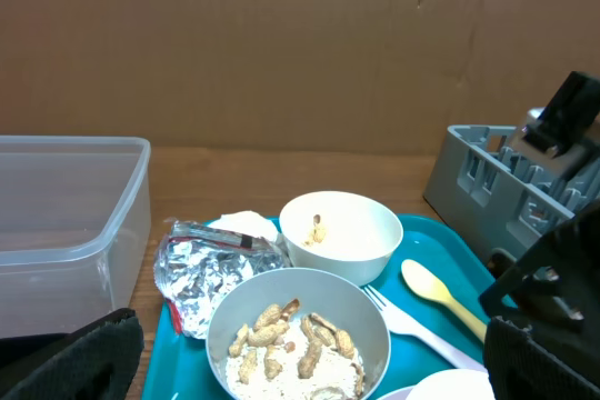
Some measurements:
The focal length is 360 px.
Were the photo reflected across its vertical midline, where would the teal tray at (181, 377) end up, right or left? Right.
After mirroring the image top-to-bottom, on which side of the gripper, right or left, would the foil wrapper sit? Left.
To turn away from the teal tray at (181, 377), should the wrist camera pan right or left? Right.
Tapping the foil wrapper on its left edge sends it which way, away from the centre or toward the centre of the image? Toward the centre.
